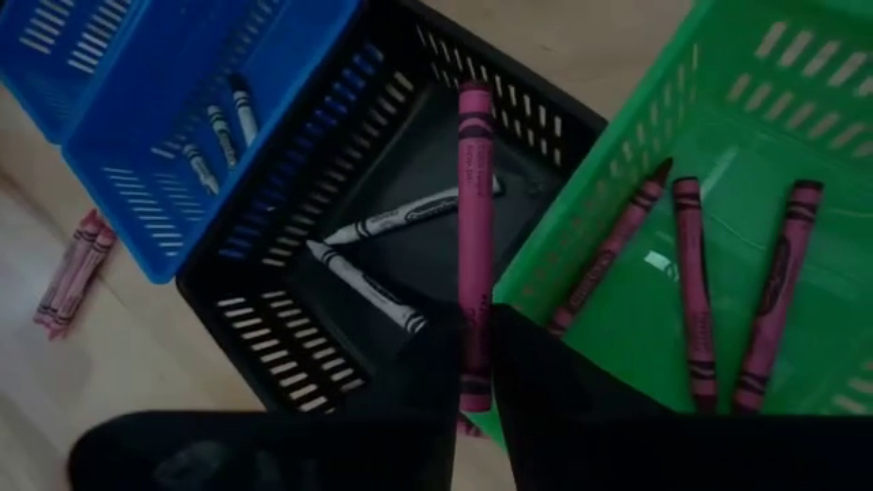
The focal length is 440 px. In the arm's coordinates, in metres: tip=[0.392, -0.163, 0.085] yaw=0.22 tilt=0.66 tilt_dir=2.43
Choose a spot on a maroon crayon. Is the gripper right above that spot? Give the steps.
Maroon crayon: pixel (475, 205)
Where the gripper would land: (548, 324)
Error right in the image ~ 0.005 m (measured parallel to the ground, though from here the point appears left of the landing spot)
Error up in the image ~ 0.027 m
Image right, in the arm's axes = (cos(yaw), sin(yaw)) = (cos(0.22), sin(0.22)) = (0.976, 0.218)
Image up, in the arm's axes = (-sin(yaw), cos(yaw)) = (-0.218, 0.976)
Move = error right * image right + error up * image up = 0.005 * (0.976, 0.218) + 0.027 * (-0.218, 0.976) = (-0.001, 0.027) m
Target = tip + move = (0.392, -0.163) + (-0.001, 0.027) = (0.391, -0.136) m
Length of the move = sqrt((-0.001)**2 + 0.027**2) = 0.027 m
Lined up (within 0.02 m)? 0.027 >= 0.02, so no
